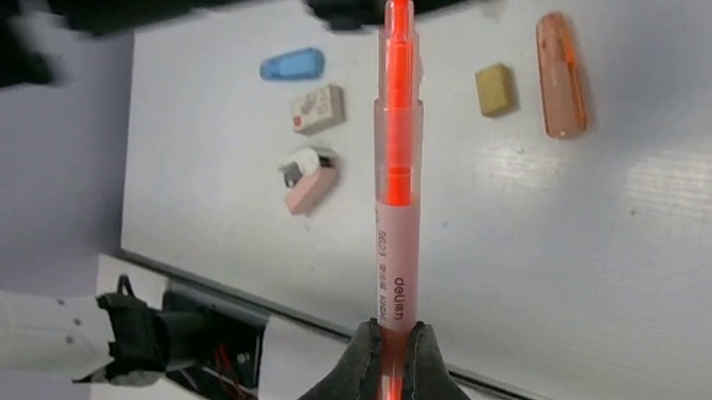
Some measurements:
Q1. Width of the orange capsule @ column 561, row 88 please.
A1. 25 millimeters

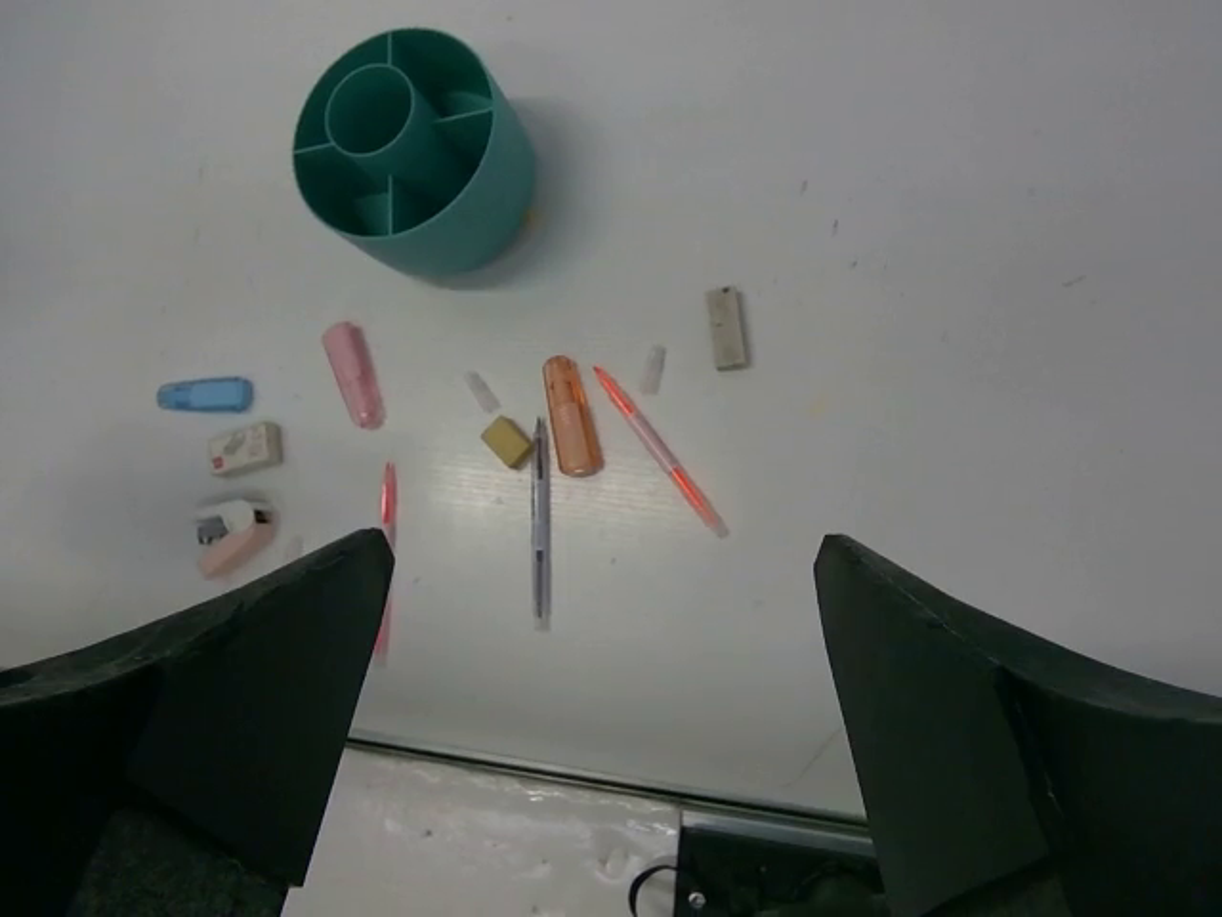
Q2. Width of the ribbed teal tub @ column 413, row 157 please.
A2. 166 millimeters

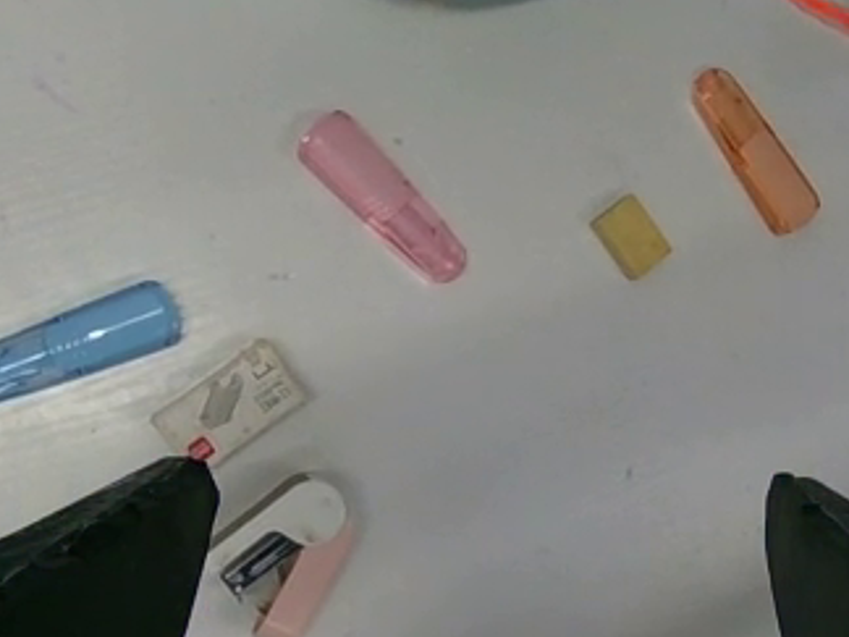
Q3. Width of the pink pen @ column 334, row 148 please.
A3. 27 millimeters

